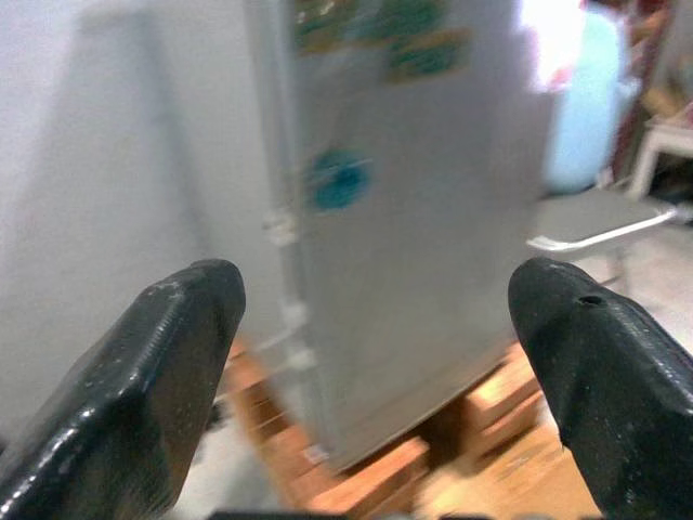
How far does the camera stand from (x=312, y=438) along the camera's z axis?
0.63 meters

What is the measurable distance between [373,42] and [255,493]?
852 millimetres

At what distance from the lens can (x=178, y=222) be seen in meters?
0.88

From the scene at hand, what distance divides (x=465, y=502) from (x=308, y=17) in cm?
85.5

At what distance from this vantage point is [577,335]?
76 mm

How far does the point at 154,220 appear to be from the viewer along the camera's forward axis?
0.86 metres

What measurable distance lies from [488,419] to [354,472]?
0.933 feet

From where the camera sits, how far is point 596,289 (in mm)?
79

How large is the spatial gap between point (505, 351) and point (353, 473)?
386mm

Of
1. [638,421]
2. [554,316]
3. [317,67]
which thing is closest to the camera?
[638,421]

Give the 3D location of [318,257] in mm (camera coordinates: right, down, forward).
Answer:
(-34, -3, 475)

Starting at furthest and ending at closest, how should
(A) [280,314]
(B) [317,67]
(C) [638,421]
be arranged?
(A) [280,314], (B) [317,67], (C) [638,421]

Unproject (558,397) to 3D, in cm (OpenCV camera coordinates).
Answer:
(4.0, 2.6, 8.3)

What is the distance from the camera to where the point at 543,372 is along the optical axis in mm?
88

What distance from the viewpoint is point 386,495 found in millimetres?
715

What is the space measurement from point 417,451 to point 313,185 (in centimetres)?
51.8

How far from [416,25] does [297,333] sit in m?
0.35

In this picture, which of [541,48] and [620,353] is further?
[541,48]

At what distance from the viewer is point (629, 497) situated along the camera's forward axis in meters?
0.07

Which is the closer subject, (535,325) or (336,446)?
(535,325)

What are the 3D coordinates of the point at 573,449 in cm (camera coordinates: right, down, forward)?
(4.0, 3.4, 7.9)

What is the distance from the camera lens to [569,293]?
8.2 cm

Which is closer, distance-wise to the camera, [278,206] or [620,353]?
[620,353]
